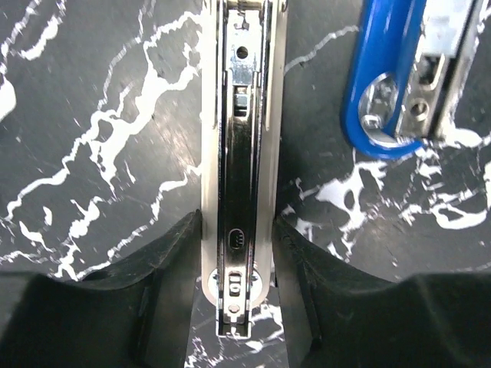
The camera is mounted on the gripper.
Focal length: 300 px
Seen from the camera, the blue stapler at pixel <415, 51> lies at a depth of 90 mm.
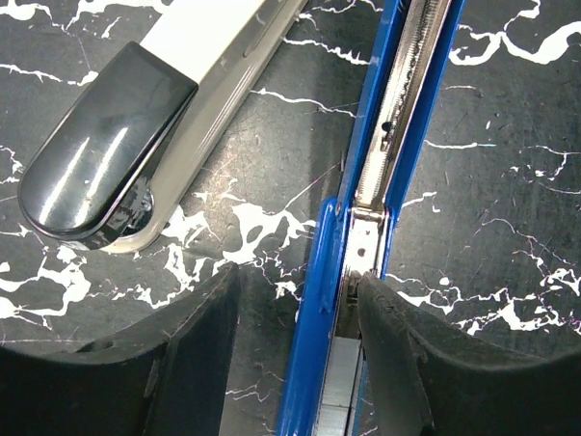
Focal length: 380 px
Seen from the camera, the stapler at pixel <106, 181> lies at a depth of 109 mm.
